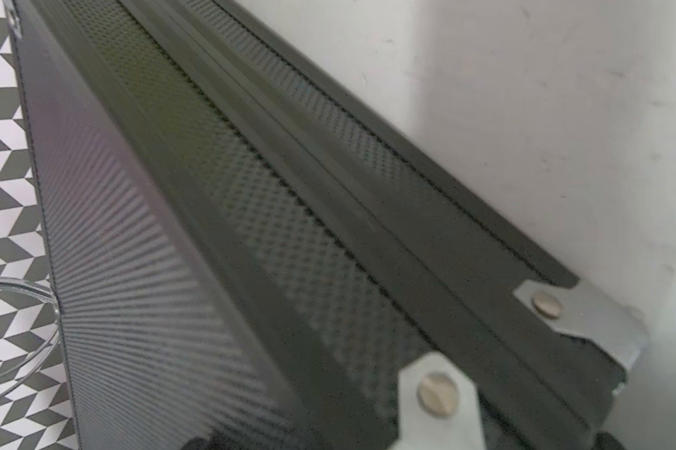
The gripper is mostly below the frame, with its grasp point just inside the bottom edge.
lateral correction for the black case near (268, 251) = Left.
Tool tip up/down in camera frame to the black case = Up.
lens-to-black case distance = 8.0 cm.
